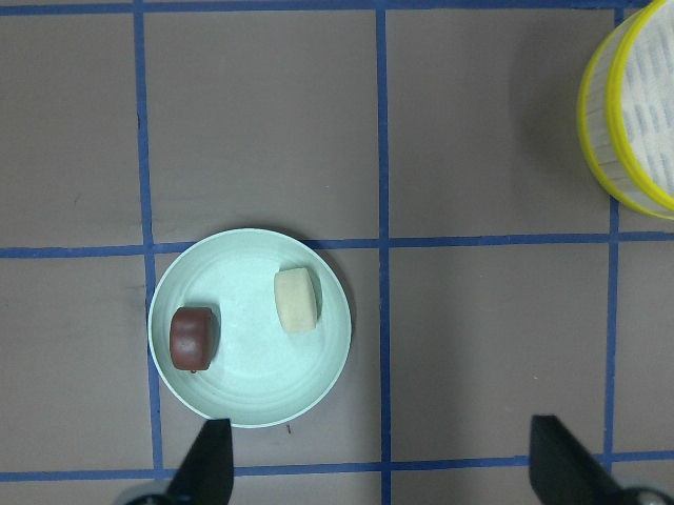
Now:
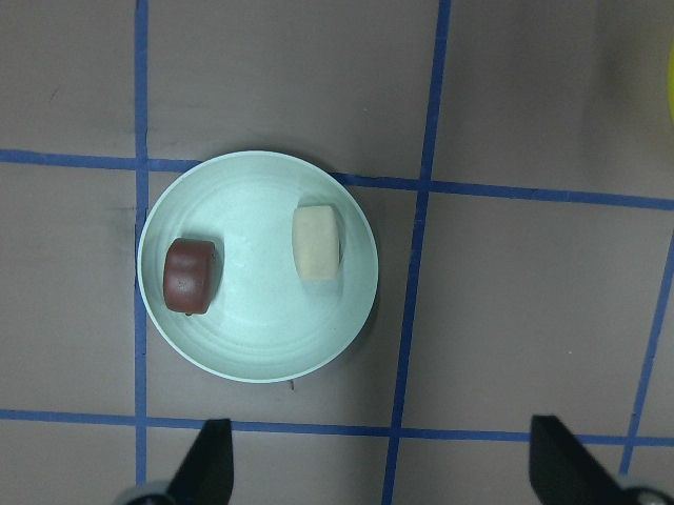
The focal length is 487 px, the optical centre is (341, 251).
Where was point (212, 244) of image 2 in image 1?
[209, 309]
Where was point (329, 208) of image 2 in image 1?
[304, 270]
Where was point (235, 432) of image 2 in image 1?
[242, 477]
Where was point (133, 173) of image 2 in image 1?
[142, 256]
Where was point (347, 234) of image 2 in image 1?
[322, 290]
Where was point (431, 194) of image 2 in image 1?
[390, 249]
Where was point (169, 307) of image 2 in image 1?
[176, 367]
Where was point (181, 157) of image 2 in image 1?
[180, 240]
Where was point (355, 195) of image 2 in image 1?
[325, 256]
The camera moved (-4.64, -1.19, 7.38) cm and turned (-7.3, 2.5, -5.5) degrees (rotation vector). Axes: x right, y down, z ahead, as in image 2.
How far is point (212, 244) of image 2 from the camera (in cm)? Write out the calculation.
In image 1: (209, 309)
Lens distortion: small
Without the rotation = (209, 309) rotated by (7.3, -2.5, 5.5) degrees = (185, 233)
Shift in x = 185 - 212 = -27 px
Pixels from centre = 185 - 341 = -156 px
Depth = (focal length * move right - pixels from centre * move ahead) / shift = (487 * (-4.64) - (-156) * 7.38) / (-27) = (-2259.68 - (-1151.28)) / (-27) = -1108.4 / (-27) = 41.1 cm
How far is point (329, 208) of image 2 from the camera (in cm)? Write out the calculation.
In image 1: (304, 270)
Lens distortion: small
Without the rotation = (304, 270) rotated by (7.3, -2.5, 5.5) degrees = (284, 203)
Shift in x = 284 - 329 = -45 px
Pixels from centre = 284 - 341 = -57 px
Depth = (focal length * move right - pixels from centre * move ahead) / shift = (487 * (-4.64) - (-57) * 7.38) / (-45) = (-2259.68 - (-420.66)) / (-45) = -1839.02 / (-45) = 40.9 cm
